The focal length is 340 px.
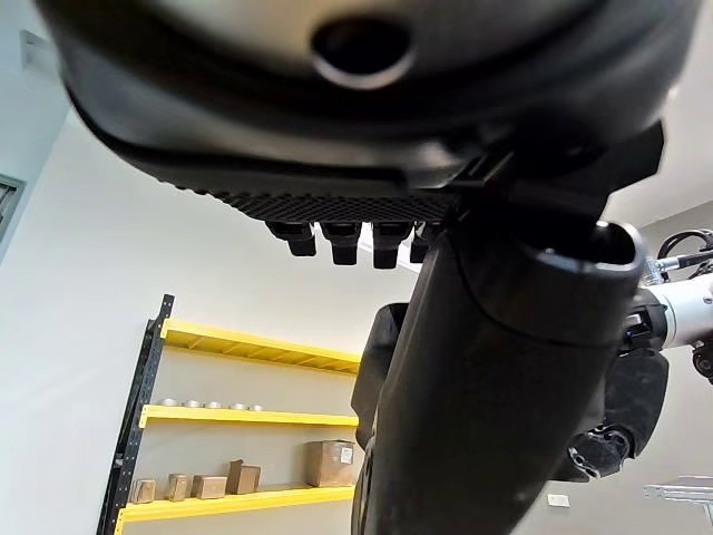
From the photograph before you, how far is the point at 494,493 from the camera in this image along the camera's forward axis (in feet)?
0.258

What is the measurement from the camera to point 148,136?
0.055 m

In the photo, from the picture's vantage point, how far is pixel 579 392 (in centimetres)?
6.8

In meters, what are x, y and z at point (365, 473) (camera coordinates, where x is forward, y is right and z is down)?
(0.102, -0.002, 0.058)

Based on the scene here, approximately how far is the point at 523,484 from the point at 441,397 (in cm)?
3.0

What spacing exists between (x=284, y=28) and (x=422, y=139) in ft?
0.079

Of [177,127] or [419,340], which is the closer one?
[177,127]

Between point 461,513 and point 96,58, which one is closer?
point 96,58

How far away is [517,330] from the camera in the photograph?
0.063 metres

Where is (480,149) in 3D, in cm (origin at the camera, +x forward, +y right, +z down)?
(5.5, 1.8, -2.1)

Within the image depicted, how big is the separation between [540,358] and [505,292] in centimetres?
1.6

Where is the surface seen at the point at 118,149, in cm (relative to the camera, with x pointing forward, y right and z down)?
(5.8, -4.3, -2.2)

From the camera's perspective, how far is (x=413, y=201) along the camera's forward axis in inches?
2.71

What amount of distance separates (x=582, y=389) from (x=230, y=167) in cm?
8.0

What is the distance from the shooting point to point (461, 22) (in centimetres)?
4.3

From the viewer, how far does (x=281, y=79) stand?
0.049 metres

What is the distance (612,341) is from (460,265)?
0.106 feet

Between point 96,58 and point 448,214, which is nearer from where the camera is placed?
point 96,58

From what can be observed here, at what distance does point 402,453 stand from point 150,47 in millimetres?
90

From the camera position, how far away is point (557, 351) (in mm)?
65

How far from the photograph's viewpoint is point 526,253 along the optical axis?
0.058 meters
